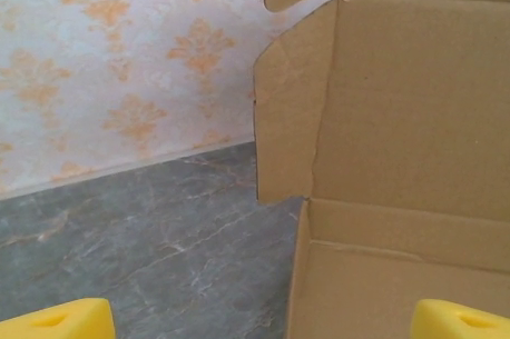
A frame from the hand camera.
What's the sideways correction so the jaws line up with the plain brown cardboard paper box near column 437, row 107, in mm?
right by 102

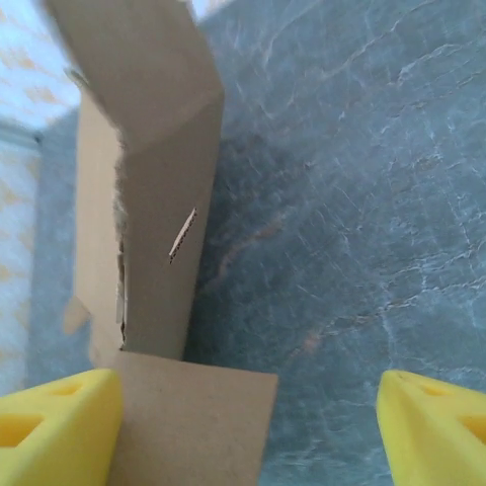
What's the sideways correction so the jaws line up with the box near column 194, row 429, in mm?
left by 13

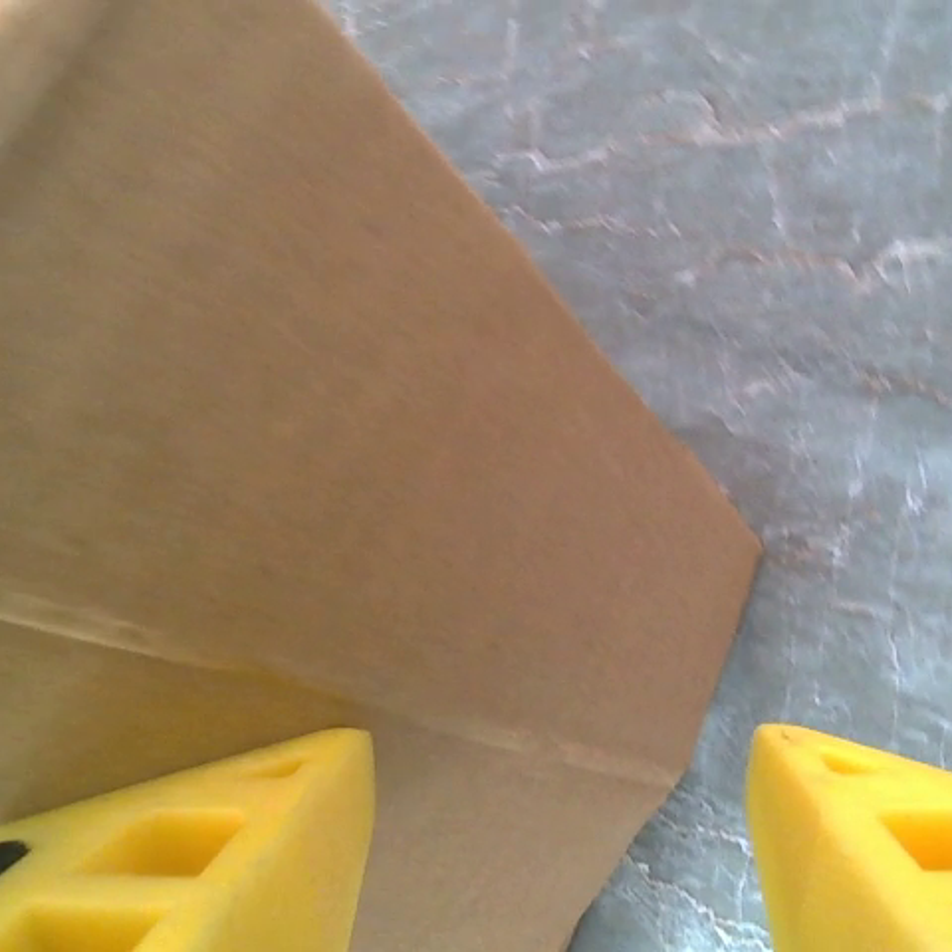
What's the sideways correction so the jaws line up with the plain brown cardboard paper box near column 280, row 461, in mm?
left by 28

